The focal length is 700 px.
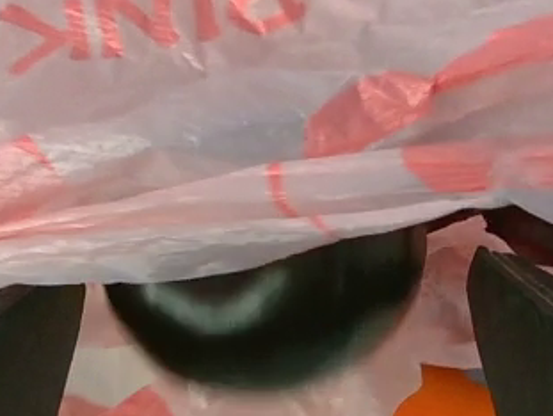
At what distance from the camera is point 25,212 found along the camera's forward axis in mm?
108

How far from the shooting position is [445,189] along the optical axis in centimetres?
9.8

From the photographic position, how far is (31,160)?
0.352 ft

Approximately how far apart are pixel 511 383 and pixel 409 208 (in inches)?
1.72

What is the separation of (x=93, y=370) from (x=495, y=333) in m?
0.087

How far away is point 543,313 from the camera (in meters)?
0.107

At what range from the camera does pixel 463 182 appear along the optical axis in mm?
98

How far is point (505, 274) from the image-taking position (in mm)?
125

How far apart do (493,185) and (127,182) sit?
54 millimetres

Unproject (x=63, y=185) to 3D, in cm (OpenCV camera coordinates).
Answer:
(-3.2, -0.3, 10.6)

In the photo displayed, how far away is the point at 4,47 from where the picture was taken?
0.123m

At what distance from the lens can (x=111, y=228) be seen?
99mm

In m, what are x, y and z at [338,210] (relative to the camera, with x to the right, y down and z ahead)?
(0.009, 0.001, 0.100)

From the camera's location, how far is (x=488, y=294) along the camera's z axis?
5.32 inches

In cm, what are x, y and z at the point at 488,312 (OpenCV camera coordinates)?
(4.1, 2.0, 13.5)

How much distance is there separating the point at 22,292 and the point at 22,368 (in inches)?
0.48
